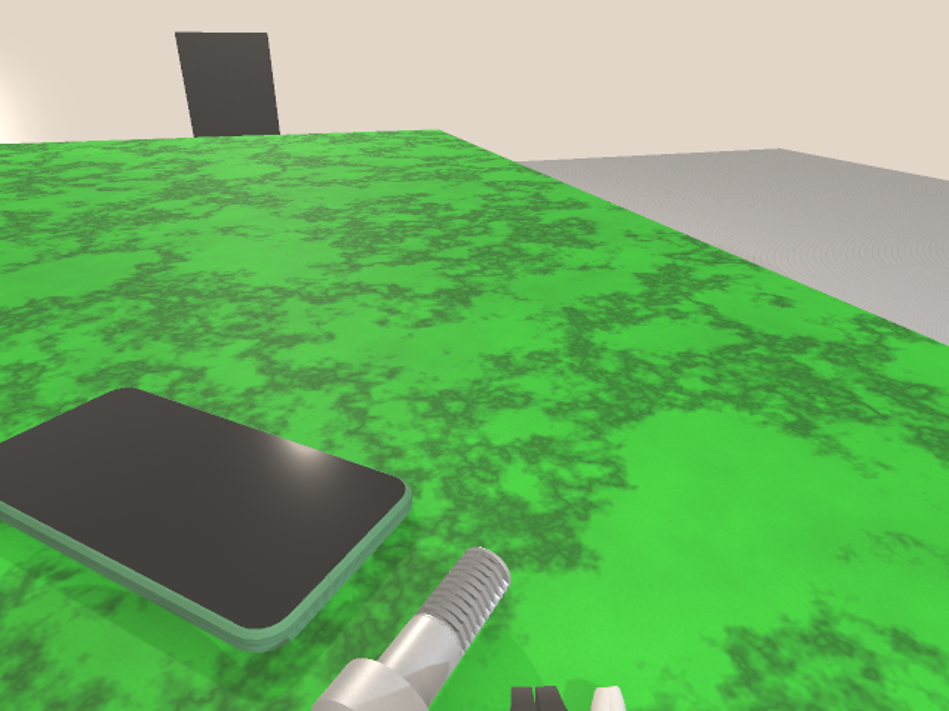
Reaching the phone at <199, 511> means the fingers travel 10cm to the left, 2cm up and 8cm forward.
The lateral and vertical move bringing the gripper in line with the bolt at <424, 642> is 2cm to the left and 0cm up.
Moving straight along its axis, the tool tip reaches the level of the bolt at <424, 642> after 2cm.
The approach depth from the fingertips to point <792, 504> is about 10cm.
